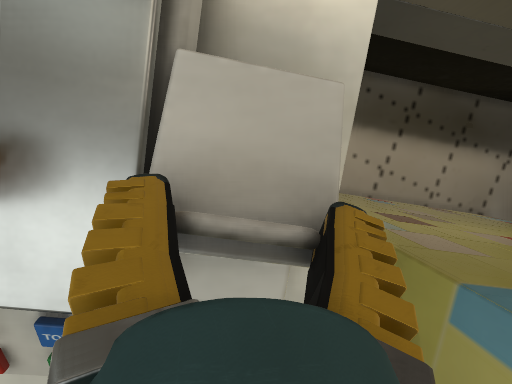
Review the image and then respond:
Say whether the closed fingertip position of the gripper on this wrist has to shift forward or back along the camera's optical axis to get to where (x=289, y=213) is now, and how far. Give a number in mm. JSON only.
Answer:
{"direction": "forward", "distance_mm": 20}

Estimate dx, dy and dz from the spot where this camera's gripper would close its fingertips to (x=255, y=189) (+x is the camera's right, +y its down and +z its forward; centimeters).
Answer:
(0.4, -1.7, 2.0)

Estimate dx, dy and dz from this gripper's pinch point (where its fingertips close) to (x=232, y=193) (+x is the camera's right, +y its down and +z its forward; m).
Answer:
(-0.009, -0.015, 0.018)

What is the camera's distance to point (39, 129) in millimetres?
144

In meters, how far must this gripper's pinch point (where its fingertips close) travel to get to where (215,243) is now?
0.024

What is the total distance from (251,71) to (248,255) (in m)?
0.111

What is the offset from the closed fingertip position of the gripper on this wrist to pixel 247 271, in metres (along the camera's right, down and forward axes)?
(-0.004, 0.054, 0.095)

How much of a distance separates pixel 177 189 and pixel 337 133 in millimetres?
101

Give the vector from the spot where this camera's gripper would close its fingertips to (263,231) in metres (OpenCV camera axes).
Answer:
(0.007, 0.001, -0.013)

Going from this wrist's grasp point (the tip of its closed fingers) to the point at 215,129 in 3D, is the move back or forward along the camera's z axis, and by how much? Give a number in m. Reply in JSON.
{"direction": "forward", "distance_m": 0.023}

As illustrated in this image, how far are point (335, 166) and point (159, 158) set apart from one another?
0.334 ft

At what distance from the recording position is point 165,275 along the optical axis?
6.6 centimetres

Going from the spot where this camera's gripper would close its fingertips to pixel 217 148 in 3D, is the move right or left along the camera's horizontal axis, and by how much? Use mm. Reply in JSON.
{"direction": "left", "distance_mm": 18}

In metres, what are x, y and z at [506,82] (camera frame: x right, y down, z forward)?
(1.056, -0.461, 1.025)

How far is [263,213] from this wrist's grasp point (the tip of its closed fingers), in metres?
0.020

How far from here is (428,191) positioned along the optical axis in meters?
1.239

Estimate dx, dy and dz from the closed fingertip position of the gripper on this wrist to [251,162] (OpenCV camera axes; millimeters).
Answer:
(1, -33, 23)

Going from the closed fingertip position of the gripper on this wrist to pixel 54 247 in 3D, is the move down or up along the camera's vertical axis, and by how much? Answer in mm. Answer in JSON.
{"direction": "down", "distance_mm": 19}

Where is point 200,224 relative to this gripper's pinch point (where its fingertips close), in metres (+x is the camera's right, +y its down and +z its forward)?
(-0.019, -0.002, -0.017)

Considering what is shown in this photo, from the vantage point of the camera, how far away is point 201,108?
0.142m
